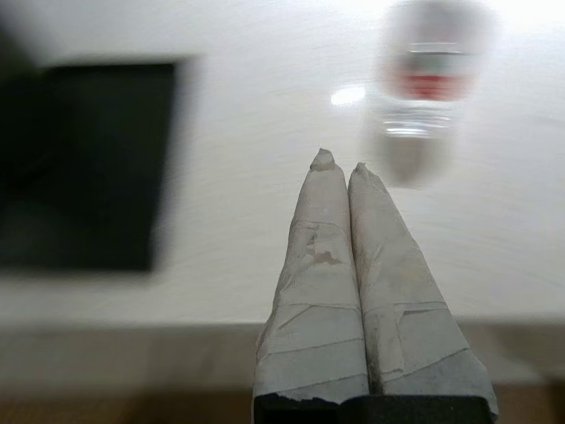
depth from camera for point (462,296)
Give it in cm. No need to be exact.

37 cm.

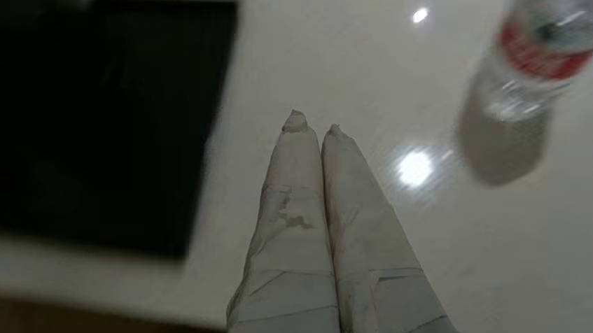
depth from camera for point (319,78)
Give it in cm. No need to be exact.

39 cm.

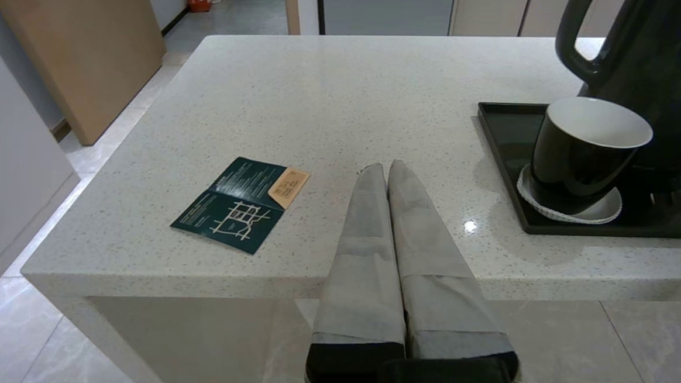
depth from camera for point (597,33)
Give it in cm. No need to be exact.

171 cm.

